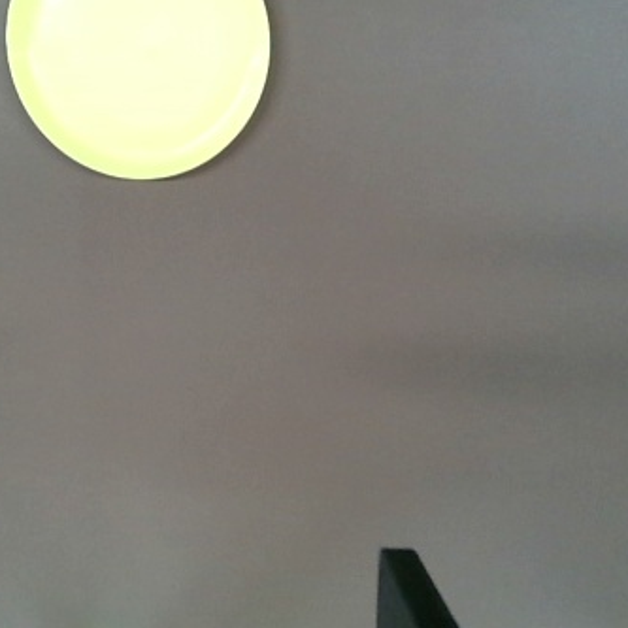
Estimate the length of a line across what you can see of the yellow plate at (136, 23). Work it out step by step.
Real size ~ 18.4 cm
Edges: (6, 40), (268, 40)
Apparent size = 268 - 6 = 262 px
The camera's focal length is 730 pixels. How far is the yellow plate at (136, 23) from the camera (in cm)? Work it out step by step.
Distance = focal length * real size / apparent size = 730 * 18.4 / 262 = 51.3 cm
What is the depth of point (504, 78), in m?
0.519
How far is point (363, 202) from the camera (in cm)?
55.2
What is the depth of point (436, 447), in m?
0.614
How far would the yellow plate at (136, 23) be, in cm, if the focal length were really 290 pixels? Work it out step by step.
Distance = focal length * real size / apparent size = 290 * 18.4 / 262 = 20.4 cm
